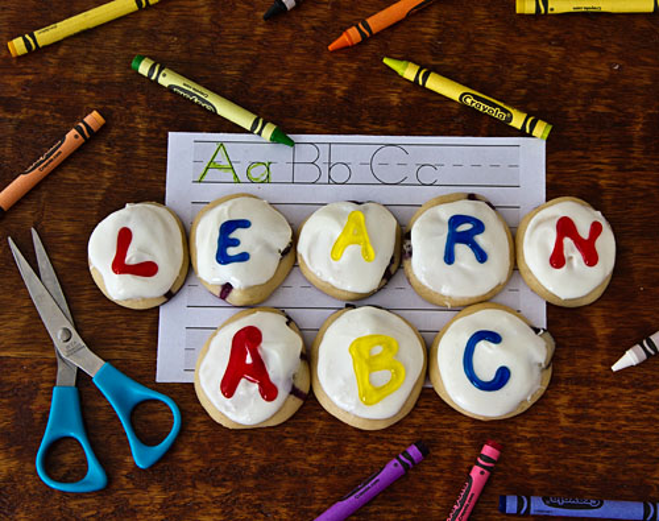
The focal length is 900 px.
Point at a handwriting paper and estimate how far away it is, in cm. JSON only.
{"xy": [326, 185], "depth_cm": 46.4}
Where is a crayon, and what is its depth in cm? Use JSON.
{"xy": [471, 98], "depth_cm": 46.2}
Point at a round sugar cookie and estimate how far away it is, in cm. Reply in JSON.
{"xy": [490, 362], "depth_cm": 43.0}
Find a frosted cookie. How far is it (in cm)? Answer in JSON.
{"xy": [368, 367], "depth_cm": 42.9}
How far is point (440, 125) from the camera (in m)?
0.468
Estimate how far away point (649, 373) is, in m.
0.446
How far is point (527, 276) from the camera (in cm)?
44.9
